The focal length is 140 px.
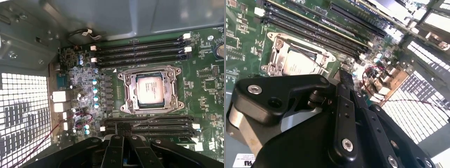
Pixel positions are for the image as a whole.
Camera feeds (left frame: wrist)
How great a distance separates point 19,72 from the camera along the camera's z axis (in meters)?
0.174

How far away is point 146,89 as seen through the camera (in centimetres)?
22.4

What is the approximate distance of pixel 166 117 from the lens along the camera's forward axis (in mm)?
222

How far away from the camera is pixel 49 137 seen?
22.1cm

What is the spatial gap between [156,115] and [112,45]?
0.142 m

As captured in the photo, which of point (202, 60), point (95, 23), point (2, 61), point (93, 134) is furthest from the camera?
point (93, 134)

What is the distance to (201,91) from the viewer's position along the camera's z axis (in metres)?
0.216

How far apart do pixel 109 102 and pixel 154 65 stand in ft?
0.317

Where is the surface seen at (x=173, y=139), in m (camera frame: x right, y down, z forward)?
(0.095, 0.084, 0.213)

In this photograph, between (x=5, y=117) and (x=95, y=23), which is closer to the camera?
(x=5, y=117)

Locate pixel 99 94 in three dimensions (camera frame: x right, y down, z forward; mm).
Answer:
(-23, 15, 246)

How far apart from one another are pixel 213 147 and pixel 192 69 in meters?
0.125

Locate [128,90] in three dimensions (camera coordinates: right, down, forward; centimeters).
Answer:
(2.6, 0.9, 23.3)

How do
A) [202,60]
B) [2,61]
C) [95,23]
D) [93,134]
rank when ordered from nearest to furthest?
1. [2,61]
2. [95,23]
3. [202,60]
4. [93,134]

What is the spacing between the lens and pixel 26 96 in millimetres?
182

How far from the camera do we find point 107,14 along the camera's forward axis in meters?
0.166

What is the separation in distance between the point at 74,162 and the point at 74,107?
168 mm

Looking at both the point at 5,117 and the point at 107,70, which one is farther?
the point at 107,70

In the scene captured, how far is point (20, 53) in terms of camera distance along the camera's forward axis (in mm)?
153

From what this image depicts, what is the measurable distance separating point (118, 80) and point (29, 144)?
0.159 m

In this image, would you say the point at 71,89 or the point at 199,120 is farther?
the point at 71,89

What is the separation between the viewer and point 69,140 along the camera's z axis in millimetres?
254

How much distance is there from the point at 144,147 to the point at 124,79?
5.73 inches
